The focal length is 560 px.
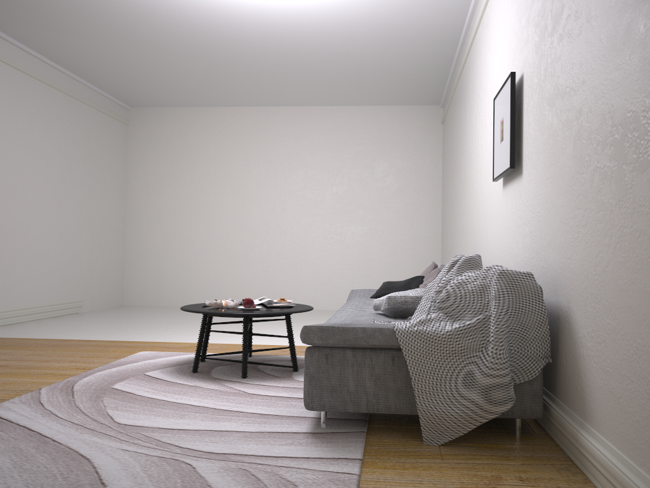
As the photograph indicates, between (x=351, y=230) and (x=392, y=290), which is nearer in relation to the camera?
(x=392, y=290)

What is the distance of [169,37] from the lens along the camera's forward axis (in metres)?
6.18

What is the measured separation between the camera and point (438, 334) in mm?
2470

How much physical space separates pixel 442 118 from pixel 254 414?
6564mm

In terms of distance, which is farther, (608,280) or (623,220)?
(608,280)

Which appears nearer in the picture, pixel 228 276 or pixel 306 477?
pixel 306 477

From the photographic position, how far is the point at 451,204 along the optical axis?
7339 millimetres

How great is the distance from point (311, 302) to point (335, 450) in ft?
21.5

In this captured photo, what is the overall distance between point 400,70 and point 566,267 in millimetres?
5286

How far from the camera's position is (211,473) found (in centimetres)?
204

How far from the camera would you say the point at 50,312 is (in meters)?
7.11

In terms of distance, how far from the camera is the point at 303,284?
8.85 metres

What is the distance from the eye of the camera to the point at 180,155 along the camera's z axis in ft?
29.7

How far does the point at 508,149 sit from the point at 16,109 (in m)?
5.75

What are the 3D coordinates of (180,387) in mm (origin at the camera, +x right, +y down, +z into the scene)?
(-1004, 857, 3383)

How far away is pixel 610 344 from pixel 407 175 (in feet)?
22.9

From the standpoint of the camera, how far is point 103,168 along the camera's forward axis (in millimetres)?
8384

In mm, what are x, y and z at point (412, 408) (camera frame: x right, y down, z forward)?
(294, 736, 2521)

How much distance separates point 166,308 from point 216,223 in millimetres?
1520

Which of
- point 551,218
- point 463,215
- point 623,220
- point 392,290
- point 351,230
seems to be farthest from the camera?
point 351,230

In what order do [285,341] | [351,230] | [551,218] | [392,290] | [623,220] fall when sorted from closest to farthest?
1. [623,220]
2. [551,218]
3. [392,290]
4. [285,341]
5. [351,230]

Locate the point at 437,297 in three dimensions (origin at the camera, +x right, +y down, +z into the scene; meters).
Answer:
(0.43, 0.25, 2.71)

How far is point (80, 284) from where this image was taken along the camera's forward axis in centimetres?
781
